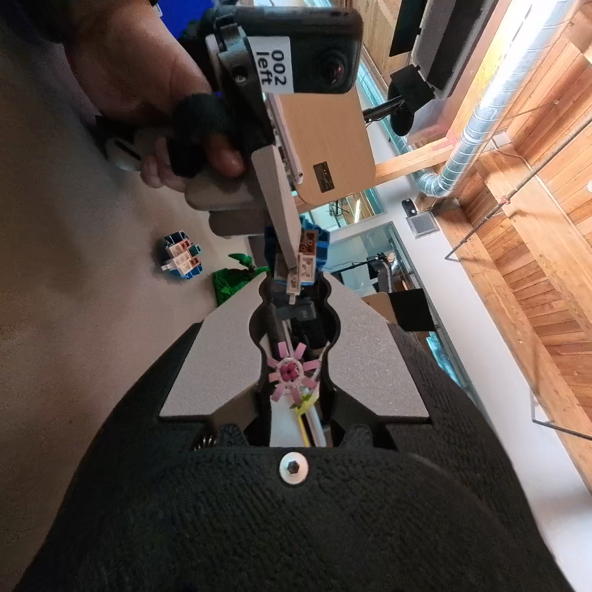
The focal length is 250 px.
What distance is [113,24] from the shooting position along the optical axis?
0.435ft

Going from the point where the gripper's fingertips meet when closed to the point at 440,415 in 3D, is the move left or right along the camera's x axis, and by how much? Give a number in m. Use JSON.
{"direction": "right", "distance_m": 0.037}

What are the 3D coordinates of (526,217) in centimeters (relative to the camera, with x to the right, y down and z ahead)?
(239.8, -82.1, 258.7)

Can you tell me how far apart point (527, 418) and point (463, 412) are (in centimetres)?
459.8

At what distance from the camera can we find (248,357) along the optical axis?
8.0 centimetres

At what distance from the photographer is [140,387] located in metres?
0.07

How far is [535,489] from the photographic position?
3040 mm

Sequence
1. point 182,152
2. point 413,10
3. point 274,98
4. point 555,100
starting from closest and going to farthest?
point 182,152
point 274,98
point 413,10
point 555,100

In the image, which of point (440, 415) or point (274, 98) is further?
point (274, 98)

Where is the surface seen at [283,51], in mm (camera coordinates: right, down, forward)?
(-9, -170, 173)

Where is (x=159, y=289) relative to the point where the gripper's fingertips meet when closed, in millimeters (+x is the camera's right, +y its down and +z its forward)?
(-100, 8, 28)

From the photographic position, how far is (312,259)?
147mm

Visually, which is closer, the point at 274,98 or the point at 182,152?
the point at 182,152

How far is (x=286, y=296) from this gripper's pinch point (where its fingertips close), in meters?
0.43

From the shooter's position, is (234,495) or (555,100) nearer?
(234,495)

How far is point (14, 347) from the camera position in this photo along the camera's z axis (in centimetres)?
8.8

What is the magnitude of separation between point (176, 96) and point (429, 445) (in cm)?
19.8

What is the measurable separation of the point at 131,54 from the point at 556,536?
511.6cm

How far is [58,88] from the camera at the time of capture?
0.492 feet

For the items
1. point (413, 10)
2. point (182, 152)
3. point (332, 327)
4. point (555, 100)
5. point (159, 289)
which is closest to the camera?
point (332, 327)

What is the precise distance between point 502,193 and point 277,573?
3.64 metres

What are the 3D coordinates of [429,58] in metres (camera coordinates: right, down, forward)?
(0.391, -0.699, 0.731)

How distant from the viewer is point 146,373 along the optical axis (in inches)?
2.96

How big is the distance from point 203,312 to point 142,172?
0.399 ft

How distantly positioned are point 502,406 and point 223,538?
4.50 meters

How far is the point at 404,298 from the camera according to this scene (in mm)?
1595

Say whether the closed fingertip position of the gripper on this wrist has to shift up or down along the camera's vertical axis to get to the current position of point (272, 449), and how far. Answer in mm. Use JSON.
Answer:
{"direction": "down", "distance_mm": 46}
